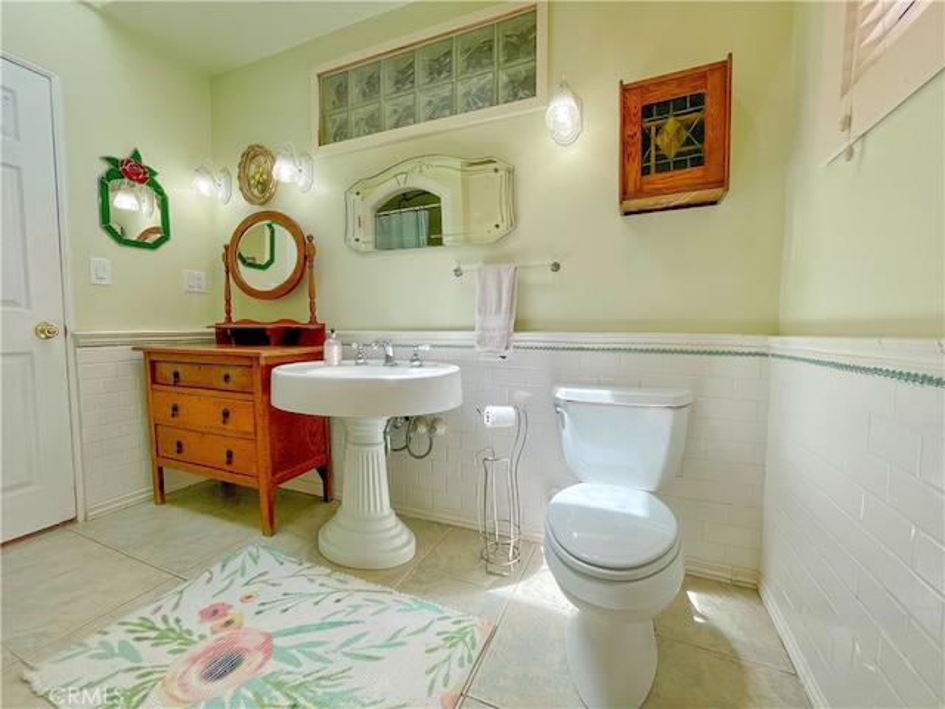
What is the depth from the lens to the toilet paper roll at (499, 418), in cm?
146.6
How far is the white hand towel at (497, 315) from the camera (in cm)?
162.3
